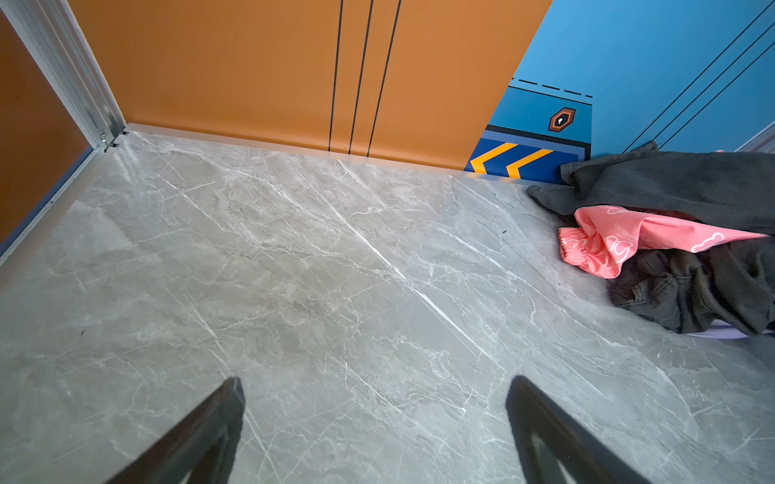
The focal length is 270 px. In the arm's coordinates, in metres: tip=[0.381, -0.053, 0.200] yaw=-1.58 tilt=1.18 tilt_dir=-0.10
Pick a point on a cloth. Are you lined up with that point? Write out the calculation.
Cloth: at (617, 230)
Going straight down, the gripper lands at: (328, 450)
Error right in the picture ≈ 0.362 m
Error up in the picture ≈ 0.224 m
Picture right, in the arm's axes = (cos(yaw), sin(yaw)) = (cos(-1.58), sin(-1.58)) = (-0.009, -1.000)
Picture up, in the arm's axes = (-sin(yaw), cos(yaw)) = (1.000, -0.009)
Move = error right * picture right + error up * picture up = 0.362 * (-0.009, -1.000) + 0.224 * (1.000, -0.009) = (0.221, -0.364) m
Goal = tip + move = (0.381, -0.053) + (0.221, -0.364) = (0.602, -0.417) m
Length of the move = sqrt(0.221^2 + (-0.364)^2) = 0.426 m
Lined up (within 0.02 m)? 0.426 >= 0.02, so no
